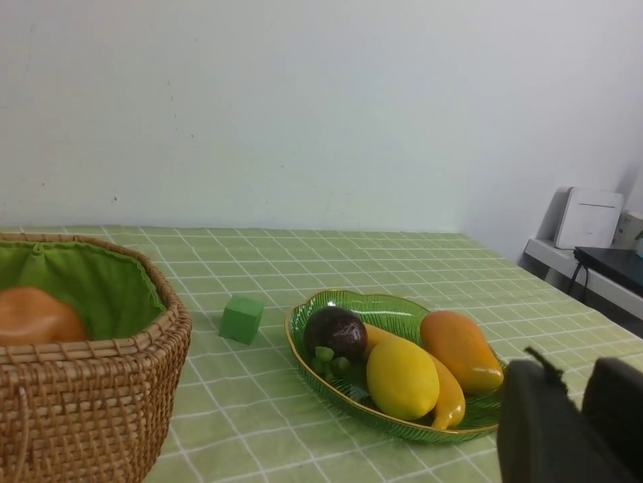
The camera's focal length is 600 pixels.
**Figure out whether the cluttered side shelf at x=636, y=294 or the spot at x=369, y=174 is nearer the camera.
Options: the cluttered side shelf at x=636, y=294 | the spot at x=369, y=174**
the spot at x=369, y=174

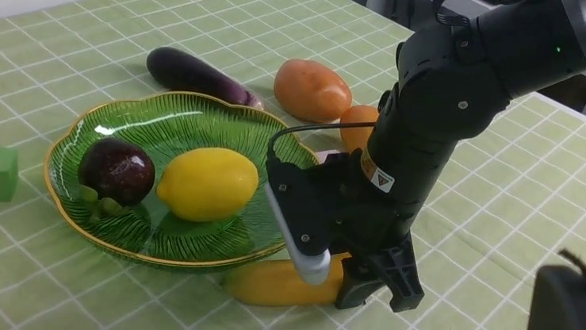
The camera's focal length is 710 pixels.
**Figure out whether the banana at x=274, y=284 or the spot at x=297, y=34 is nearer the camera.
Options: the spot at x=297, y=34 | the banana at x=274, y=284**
the banana at x=274, y=284

